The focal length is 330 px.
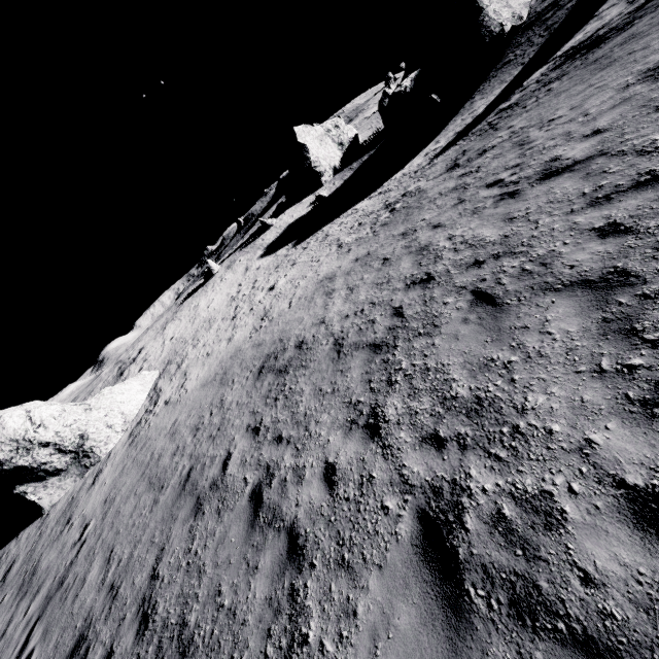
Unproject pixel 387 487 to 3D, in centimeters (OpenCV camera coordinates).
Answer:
(81, 220, 459)

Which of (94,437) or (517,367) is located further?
(94,437)

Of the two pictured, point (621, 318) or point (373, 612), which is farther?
point (621, 318)

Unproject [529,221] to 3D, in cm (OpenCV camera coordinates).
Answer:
(407, -219, 669)

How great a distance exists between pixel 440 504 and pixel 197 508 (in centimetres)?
646

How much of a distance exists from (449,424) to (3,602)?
1794cm

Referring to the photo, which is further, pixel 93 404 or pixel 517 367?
pixel 93 404

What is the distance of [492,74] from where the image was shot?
1049 inches

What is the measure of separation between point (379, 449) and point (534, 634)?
2.77 m

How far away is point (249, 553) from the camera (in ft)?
18.6

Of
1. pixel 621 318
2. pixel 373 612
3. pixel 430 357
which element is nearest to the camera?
pixel 373 612

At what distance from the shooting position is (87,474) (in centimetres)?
1645

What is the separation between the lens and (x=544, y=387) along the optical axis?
3.99 metres

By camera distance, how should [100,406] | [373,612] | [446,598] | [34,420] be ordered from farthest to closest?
[100,406] > [34,420] > [373,612] > [446,598]

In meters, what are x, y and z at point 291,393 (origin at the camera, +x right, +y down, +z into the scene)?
(-1.01, 1.72, 8.81)

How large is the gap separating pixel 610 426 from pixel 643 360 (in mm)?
825

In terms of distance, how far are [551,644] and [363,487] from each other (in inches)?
104

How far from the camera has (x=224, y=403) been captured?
1188 centimetres

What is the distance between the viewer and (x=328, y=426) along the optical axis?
21.7ft

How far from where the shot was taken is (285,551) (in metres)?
5.11

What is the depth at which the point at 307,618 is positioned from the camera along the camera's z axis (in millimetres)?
4105

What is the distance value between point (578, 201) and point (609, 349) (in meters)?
3.67

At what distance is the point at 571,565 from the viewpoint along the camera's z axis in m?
2.73
